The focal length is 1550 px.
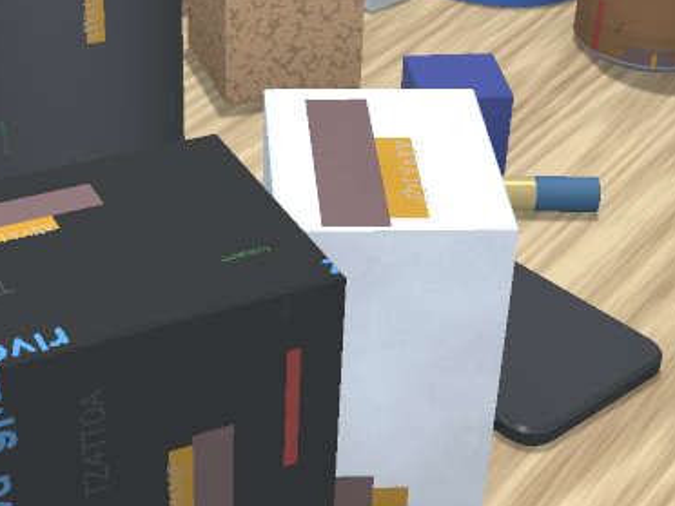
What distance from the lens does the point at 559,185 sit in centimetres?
62.1

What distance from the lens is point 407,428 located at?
426mm

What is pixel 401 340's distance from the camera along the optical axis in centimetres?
40.9

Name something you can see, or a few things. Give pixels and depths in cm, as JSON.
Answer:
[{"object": "box", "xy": [93, 457], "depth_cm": 30.5}, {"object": "battery", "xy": [554, 193], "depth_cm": 62.0}]

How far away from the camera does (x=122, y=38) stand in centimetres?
48.2

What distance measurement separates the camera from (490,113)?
0.633m

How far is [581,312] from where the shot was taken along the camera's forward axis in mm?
557

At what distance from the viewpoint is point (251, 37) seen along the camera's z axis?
0.679 meters
